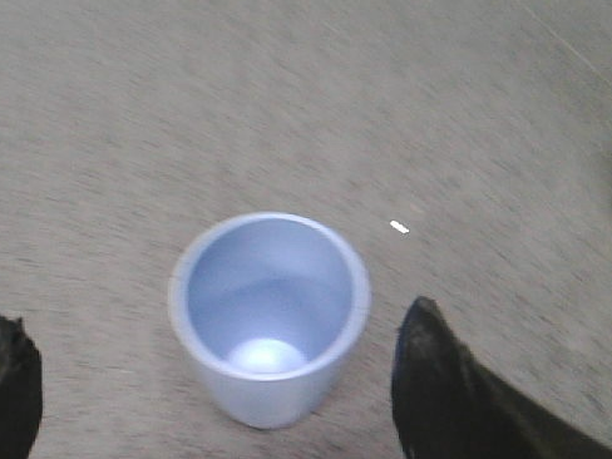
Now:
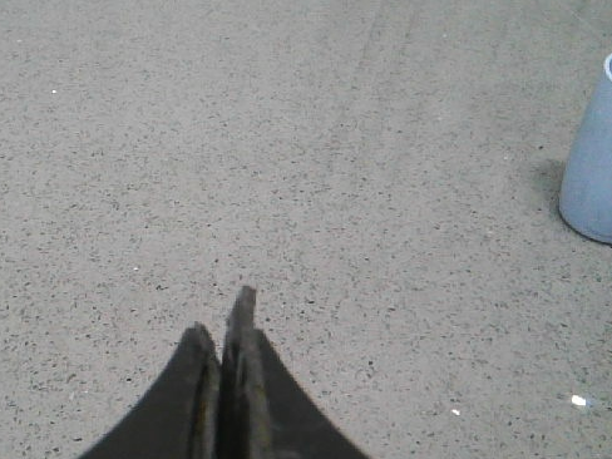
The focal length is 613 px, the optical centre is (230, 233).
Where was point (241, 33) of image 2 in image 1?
[77, 68]
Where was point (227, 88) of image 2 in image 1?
[74, 169]
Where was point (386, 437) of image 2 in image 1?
out of view
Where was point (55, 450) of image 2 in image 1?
out of view
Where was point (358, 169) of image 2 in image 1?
hidden
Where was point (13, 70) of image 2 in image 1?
out of view
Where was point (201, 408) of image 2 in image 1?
on the gripper
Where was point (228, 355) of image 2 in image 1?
on the gripper
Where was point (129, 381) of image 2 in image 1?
out of view
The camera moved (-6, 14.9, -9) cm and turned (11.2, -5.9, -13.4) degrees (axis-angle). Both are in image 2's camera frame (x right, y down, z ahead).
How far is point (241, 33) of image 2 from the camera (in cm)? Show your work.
Match in image 1: (77, 68)
Lens distortion: small
Corrected for the turn = (77, 68) rotated by (-11.2, 5.9, 13.4) degrees = (173, 170)
Shift in y = 170 − 33 = 137 px
Pixels from centre = 170 − 233 = -63 px
Depth = (focal length × move down − pixels from centre × move ahead) / shift = (613 × 14.9 − (-63) × (-9)) / 137 = (9133.7 − 567) / 137 = 8566.7 / 137 = 62.5 cm
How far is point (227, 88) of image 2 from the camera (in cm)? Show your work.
Match in image 1: (74, 169)
Lens distortion: small
Corrected for the turn = (74, 169) rotated by (-11.2, 5.9, 13.4) degrees = (145, 262)
Shift in y = 262 − 88 = 174 px
Pixels from centre = 262 − 233 = 29 px
Depth = (focal length × move down − pixels from centre × move ahead) / shift = (613 × 14.9 − 29 × (-9)) / 174 = (9133.7 − (-261)) / 174 = 9394.7 / 174 = 54.0 cm
